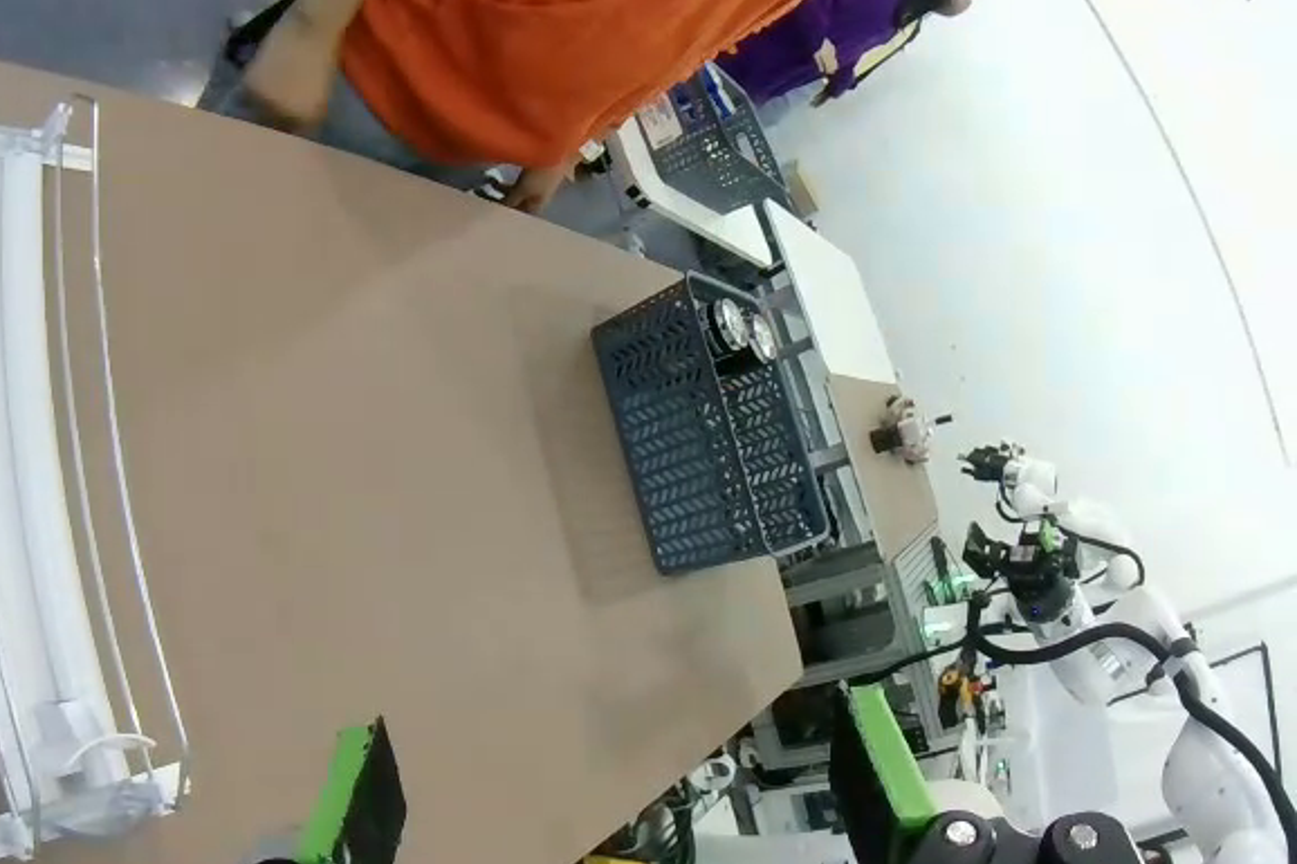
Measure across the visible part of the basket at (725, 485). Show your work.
Actual size ~ 27.6 cm
Edges: (668, 287), (745, 557)
Size in pixels = sqrt((745 - 668)**2 + (557 - 287)**2) = 281 px
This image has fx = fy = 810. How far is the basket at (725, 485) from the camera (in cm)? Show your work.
Distance = focal length * actual size / size in pixels = 810 * 27.6 / 281 = 79.6 cm
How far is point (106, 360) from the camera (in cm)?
37.0
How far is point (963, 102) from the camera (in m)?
3.612
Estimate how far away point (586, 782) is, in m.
0.639
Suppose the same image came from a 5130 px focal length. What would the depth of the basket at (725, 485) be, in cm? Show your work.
Distance = focal length * actual size / size in pixels = 5130 * 27.6 / 281 = 503.9 cm
